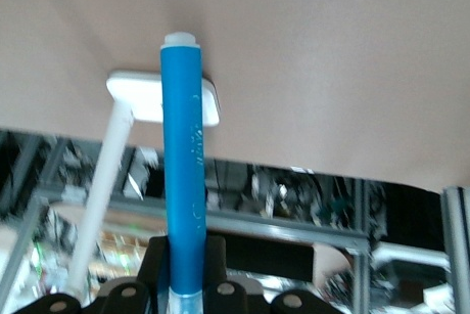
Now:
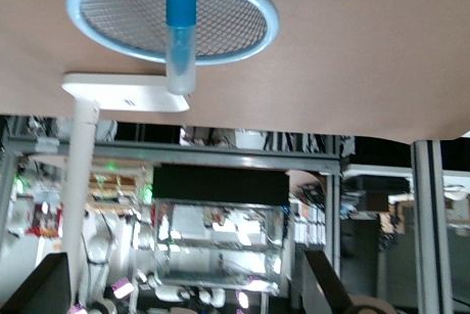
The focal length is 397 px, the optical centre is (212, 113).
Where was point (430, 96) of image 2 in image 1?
[453, 115]
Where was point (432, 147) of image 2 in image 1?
[464, 200]
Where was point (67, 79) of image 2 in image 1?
[112, 77]
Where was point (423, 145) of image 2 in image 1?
[454, 195]
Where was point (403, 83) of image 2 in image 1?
[424, 93]
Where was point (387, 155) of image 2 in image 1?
[421, 238]
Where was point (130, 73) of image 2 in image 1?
hidden
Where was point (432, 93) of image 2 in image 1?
[455, 110]
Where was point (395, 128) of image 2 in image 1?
[423, 167]
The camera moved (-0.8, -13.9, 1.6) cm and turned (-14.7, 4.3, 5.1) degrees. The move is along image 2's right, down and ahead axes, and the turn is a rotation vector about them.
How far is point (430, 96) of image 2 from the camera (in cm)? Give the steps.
Same point in image 1: (453, 115)
Lens distortion: small
With the camera's turn undone = (453, 115) rotated by (14.7, -4.3, -5.1) degrees = (417, -7)
Disparity in y = -7 − 96 = -103 px
Pixels from centre = -7 − 113 = -120 px
Depth = (focal length × move down − pixels from centre × move ahead) / disparity = (397 × (-13.9) − (-120) × 1.6) / (-103) = (-5518.3 − (-192)) / (-103) = -5326.3 / (-103) = 51.7 cm
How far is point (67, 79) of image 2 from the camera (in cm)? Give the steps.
Same point in image 1: (112, 77)
Lens distortion: small
With the camera's turn undone = (112, 77) rotated by (14.7, -4.3, -5.1) degrees = (65, -21)
Disparity in y = -21 − 79 = -100 px
Pixels from centre = -21 − 113 = -134 px
Depth = (focal length × move down − pixels from centre × move ahead) / disparity = (397 × (-13.9) − (-134) × 1.6) / (-100) = (-5518.3 − (-214.4)) / (-100) = -5303.9 / (-100) = 53.0 cm
